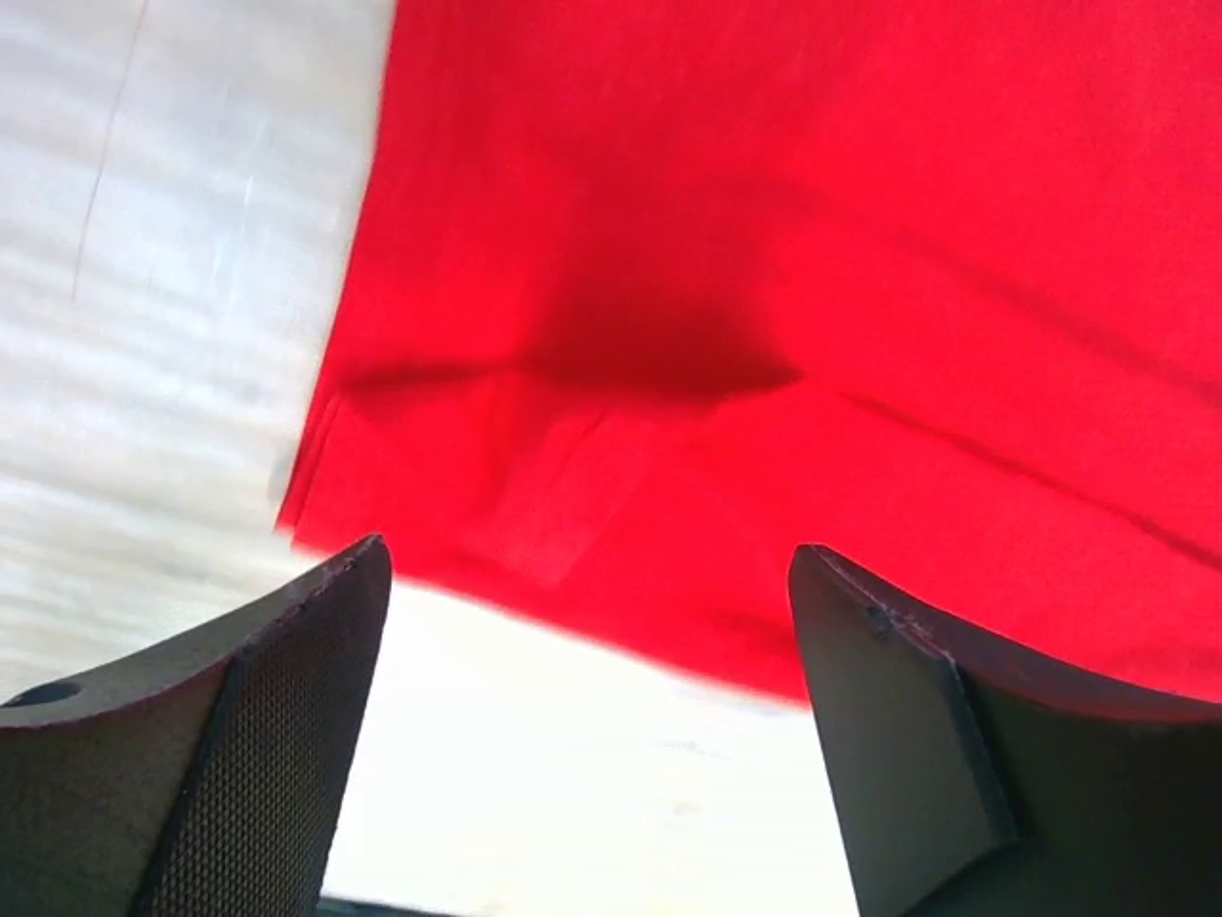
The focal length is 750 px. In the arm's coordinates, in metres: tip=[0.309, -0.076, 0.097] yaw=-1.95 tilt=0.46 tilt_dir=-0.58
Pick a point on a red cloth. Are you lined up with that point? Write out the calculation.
Red cloth: at (728, 281)
Where the gripper would land: (570, 406)
Error right in the image ≈ 0.046 m
Error up in the image ≈ 0.037 m
Image right, in the arm's axes = (cos(yaw), sin(yaw)) = (cos(-1.95), sin(-1.95)) = (-0.370, -0.929)
Image up, in the arm's axes = (-sin(yaw), cos(yaw)) = (0.929, -0.370)
Move = error right × image right + error up × image up = 0.046 × (-0.370, -0.929) + 0.037 × (0.929, -0.370) = (0.017, -0.056) m
New position = tip + move = (0.309, -0.076) + (0.017, -0.056) = (0.326, -0.132) m
Length of the move = √(0.017² + (-0.056)²) = 0.059 m
Lined up (within 0.02 m)? 0.059 ≥ 0.02, so no
